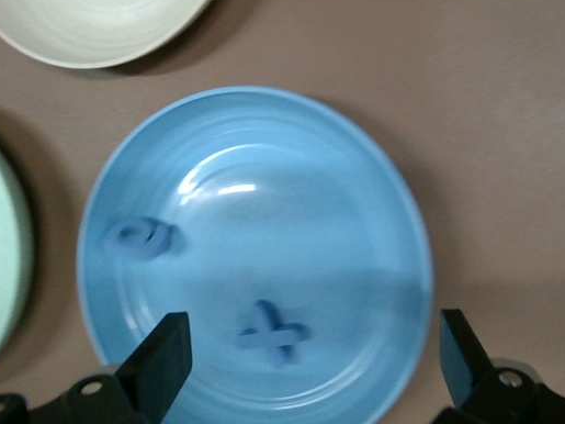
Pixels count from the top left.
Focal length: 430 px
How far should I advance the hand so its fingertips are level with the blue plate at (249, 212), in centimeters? 9 centimeters
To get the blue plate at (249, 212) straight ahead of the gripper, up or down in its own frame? Up
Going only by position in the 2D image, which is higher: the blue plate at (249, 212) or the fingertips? The blue plate at (249, 212)
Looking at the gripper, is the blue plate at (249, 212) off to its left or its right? Left
